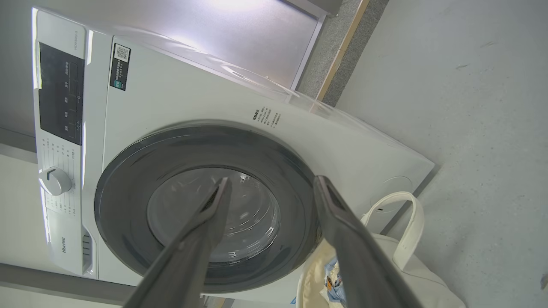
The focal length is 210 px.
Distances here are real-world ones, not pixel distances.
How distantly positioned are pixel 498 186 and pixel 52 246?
97.9 centimetres

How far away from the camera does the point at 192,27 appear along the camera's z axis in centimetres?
111.2

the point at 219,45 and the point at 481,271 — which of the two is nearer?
the point at 481,271

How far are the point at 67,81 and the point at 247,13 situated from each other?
1056mm

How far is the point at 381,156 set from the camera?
457 mm

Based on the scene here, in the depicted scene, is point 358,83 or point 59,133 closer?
point 59,133

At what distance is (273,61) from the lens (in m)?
1.261

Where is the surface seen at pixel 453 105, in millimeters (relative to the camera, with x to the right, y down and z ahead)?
(467, -122, 525)

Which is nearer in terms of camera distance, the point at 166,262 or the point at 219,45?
the point at 166,262

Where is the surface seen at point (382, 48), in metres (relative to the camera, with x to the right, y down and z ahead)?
(0.463, -0.437, 0.863)

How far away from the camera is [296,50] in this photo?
4.128ft

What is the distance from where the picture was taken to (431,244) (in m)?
0.470

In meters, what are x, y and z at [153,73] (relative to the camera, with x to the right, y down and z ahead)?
(-0.183, -0.124, 0.323)

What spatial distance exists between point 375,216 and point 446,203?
0.513 ft

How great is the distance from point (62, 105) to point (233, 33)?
101.9 centimetres

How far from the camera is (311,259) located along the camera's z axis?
0.557 m

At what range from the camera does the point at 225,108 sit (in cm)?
36.3

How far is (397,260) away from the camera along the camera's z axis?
356 millimetres

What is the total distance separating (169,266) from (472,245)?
567mm

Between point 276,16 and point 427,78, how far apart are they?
888 millimetres

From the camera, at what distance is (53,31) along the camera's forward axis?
0.295 m

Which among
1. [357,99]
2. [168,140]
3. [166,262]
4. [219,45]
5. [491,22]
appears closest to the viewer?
[166,262]

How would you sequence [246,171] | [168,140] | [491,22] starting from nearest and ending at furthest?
[168,140], [246,171], [491,22]
